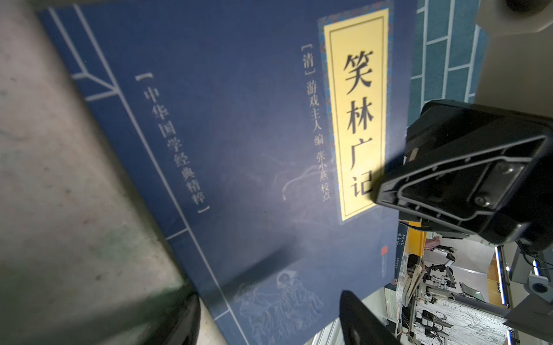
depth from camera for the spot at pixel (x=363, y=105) 0.089 metres
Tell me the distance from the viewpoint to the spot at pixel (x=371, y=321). 0.074 metres
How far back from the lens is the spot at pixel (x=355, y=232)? 0.118 metres
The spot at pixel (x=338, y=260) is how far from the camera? 0.122 metres
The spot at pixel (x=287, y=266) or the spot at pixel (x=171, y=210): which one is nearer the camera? the spot at pixel (x=171, y=210)
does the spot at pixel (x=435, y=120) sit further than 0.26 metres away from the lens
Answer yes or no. no
